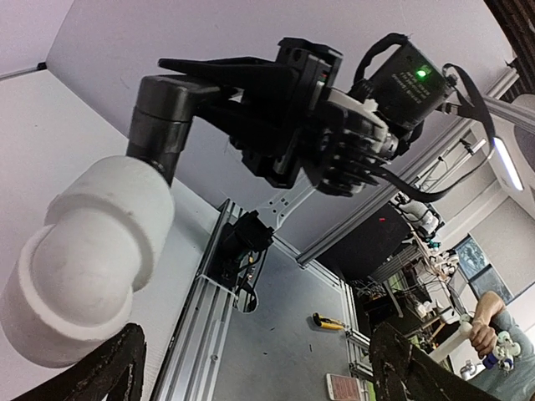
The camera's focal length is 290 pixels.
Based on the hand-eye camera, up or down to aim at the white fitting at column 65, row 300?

up

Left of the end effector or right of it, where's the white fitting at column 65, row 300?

left

